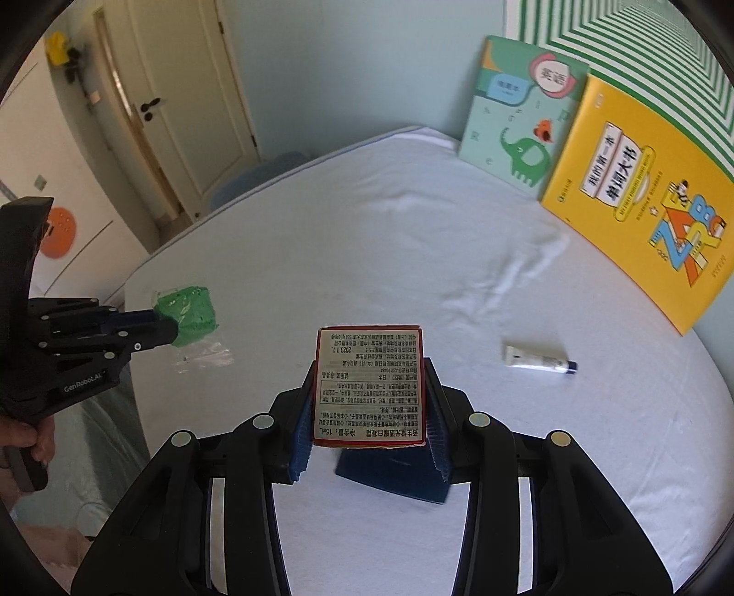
### Which is the more distant of the small red-edged box and the mint elephant notebook?
The mint elephant notebook

### teleop here, will the small red-edged box fit between the pads at 0.96 inches open? Write 1 for yes and 0 for no.
0

